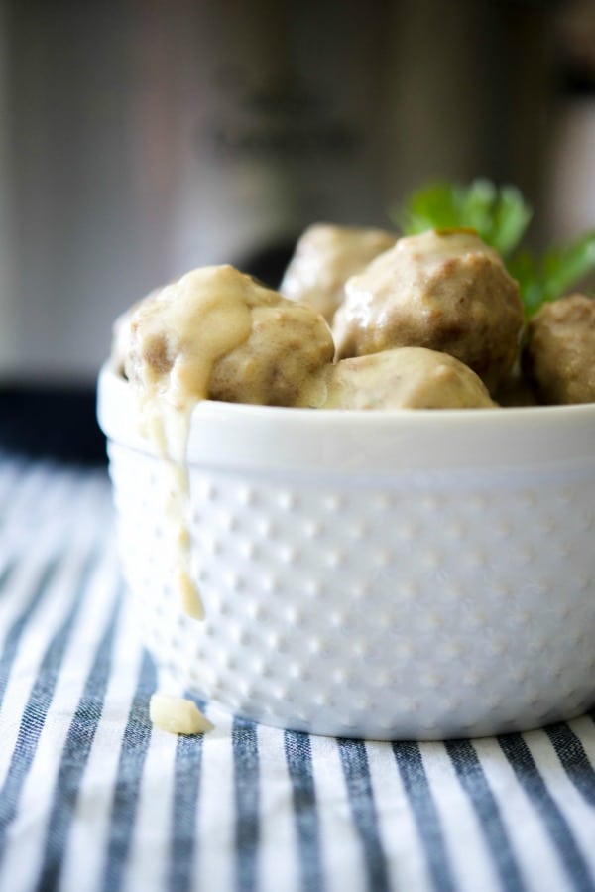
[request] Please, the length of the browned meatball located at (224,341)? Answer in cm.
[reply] 3.8 cm
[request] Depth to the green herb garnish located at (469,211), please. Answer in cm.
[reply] 38.9 cm
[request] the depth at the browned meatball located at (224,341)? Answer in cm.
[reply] 30.7 cm
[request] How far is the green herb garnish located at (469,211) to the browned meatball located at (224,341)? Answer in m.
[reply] 0.103 m
